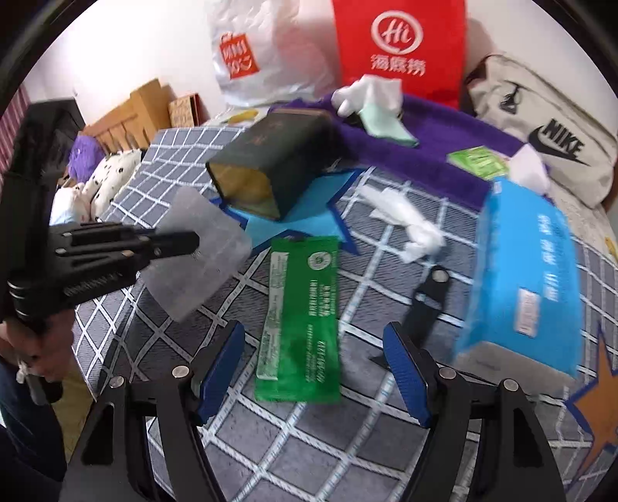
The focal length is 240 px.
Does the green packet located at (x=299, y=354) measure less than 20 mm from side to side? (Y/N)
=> N.
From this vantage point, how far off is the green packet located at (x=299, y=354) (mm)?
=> Approx. 146 mm.
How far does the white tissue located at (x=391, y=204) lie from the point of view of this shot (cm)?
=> Approx. 19.6 cm.
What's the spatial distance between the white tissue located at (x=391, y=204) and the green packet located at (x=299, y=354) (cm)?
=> Approx. 14.3 cm.
